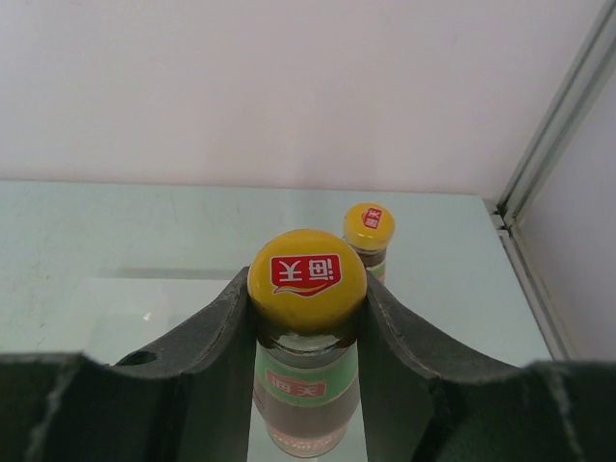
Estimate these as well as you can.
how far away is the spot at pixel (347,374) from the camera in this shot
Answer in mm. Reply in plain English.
It's 141 millimeters away.
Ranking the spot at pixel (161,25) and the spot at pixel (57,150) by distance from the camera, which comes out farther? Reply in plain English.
The spot at pixel (57,150) is more distant.
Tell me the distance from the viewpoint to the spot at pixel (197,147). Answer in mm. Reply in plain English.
Maybe 533 millimeters.
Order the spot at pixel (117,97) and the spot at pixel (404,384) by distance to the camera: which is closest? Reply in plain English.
Pretty sure it's the spot at pixel (404,384).
